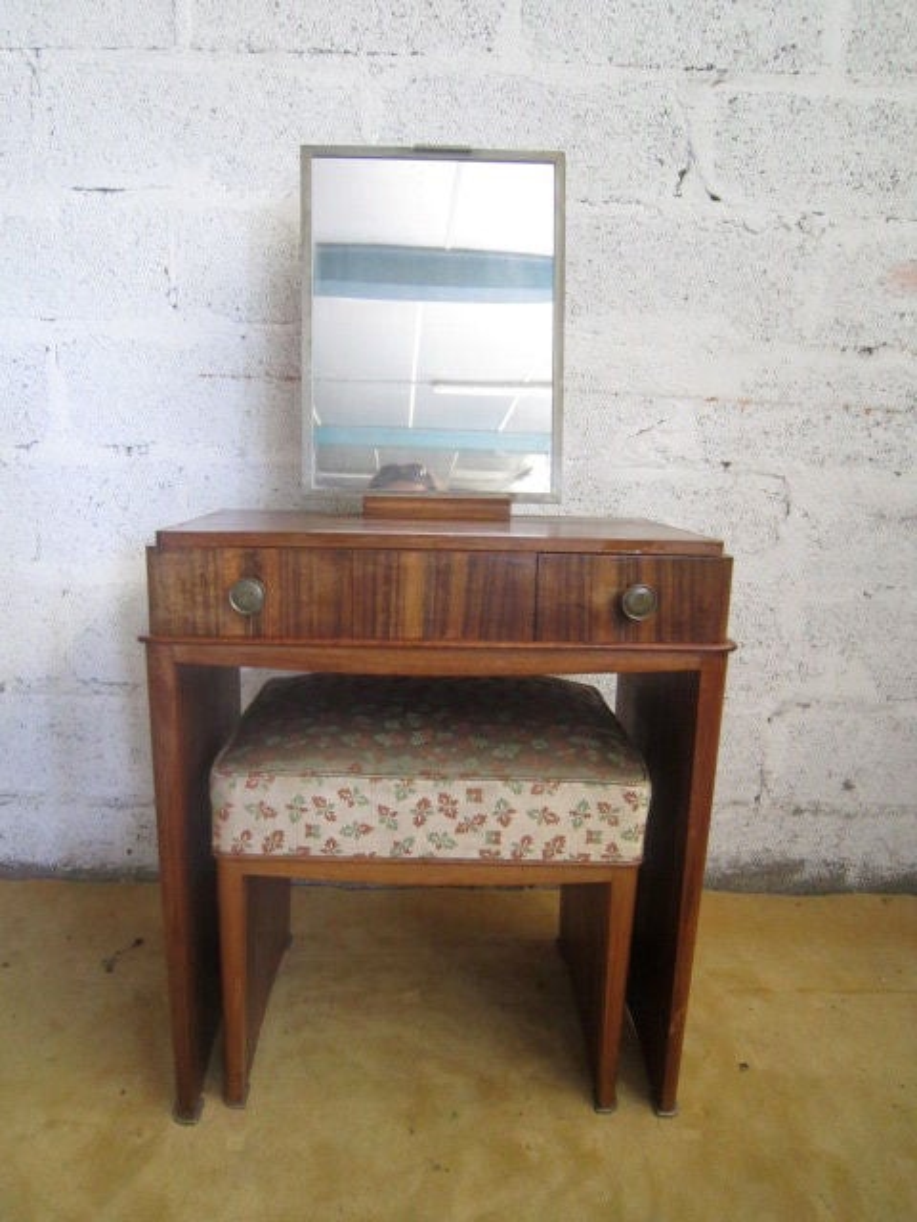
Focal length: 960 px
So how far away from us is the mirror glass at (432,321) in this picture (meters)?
Approximately 1.46 meters.
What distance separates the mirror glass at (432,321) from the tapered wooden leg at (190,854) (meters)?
Approximately 0.84 meters.
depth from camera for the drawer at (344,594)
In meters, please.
Approximately 1.13 meters.
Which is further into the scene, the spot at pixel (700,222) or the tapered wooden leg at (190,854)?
The spot at pixel (700,222).
